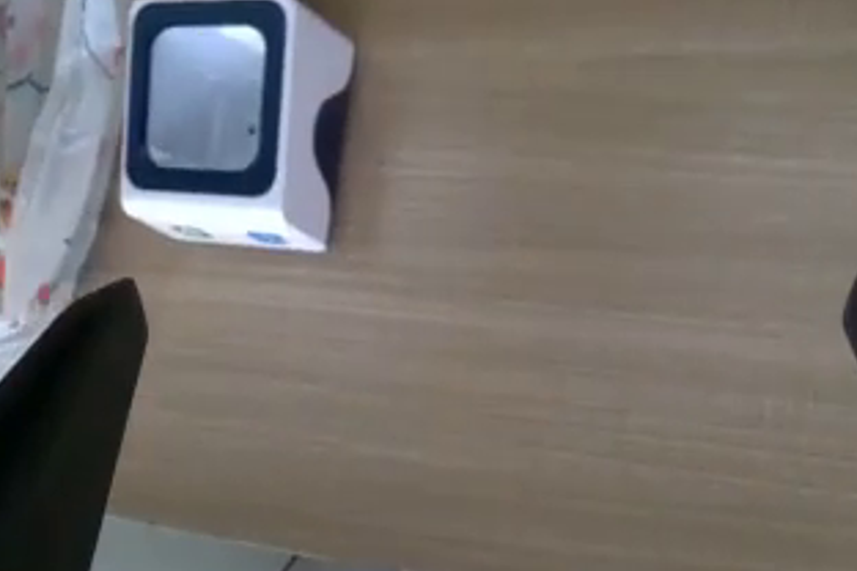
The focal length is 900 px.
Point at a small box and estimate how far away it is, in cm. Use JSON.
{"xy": [243, 67], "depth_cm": 41.5}
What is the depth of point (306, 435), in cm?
44.6
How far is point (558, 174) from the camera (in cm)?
41.8
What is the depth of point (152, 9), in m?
0.429
